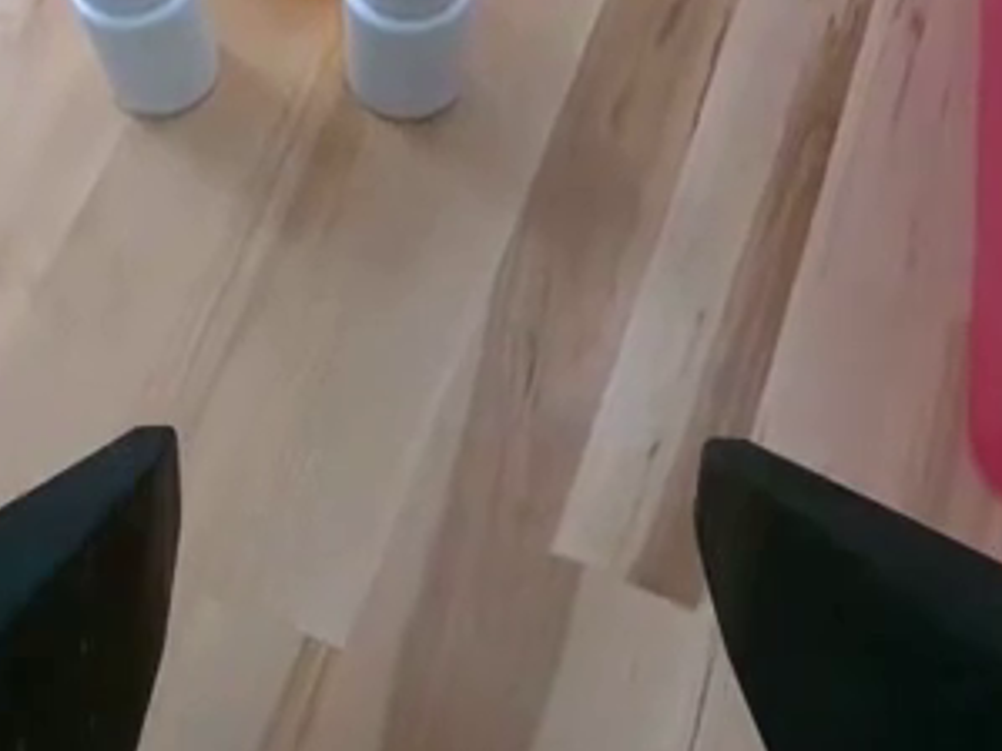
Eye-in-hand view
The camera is 31.6 cm above the table.
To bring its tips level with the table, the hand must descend 20.7 cm.
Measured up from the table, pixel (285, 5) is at 0.0 cm.
